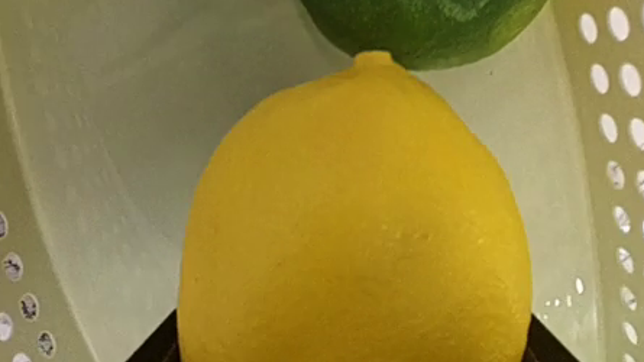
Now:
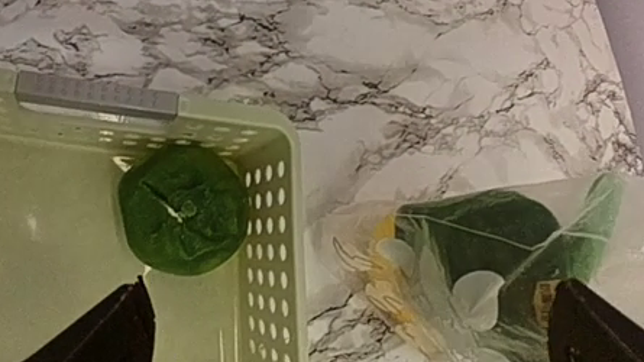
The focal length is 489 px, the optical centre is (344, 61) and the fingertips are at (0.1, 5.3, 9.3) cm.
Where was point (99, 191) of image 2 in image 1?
out of view
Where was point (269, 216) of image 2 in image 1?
out of view
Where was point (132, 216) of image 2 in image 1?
out of view
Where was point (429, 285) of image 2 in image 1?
out of view
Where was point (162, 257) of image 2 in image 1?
[401, 30]
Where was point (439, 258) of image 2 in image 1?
out of view
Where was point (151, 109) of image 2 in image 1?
out of view
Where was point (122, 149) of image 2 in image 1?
out of view
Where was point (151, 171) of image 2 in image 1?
out of view
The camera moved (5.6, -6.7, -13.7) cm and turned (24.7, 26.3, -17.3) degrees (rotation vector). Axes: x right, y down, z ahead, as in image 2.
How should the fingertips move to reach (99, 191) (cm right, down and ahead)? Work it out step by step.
Match in image 1: out of view, so can't triangulate
Estimated depth ≈ 26.0 cm
Right of the camera ≈ -14.7 cm
Down from the camera ≈ 7.8 cm
From the fingertips = (right, down, depth) - fingertips = (-14.7, 7.8, 26.0) - (0.1, 5.3, 9.3) = (-14.8, 2.5, 16.7) cm
Would the fingertips close on that exact spot? no
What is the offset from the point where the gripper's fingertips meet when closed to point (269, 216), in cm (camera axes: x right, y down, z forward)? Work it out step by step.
Match in image 1: out of view, so can't triangulate
Estimated depth ≈ 25.6 cm
Right of the camera ≈ -4.1 cm
Down from the camera ≈ 8.4 cm
From the fingertips = (right, down, depth) - fingertips = (-4.1, 8.4, 25.6) - (0.1, 5.3, 9.3) = (-4.2, 3.1, 16.3) cm
Would the fingertips close on that exact spot? no
